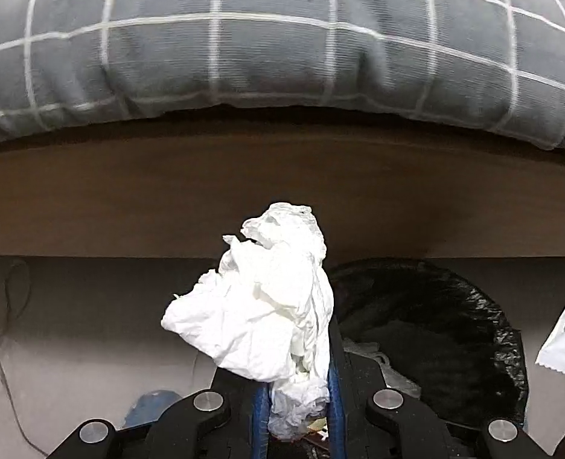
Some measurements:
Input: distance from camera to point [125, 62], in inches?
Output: The camera is 5.4 in from point [125, 62].
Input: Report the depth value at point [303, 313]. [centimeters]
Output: Depth: 9.0 cm.
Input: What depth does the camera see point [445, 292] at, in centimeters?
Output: About 35.5 cm from the camera.
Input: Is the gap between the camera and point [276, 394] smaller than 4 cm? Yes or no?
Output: No.
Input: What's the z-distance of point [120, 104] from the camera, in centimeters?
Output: It's roughly 15.3 cm from the lens.
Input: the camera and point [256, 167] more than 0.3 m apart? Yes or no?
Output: No.
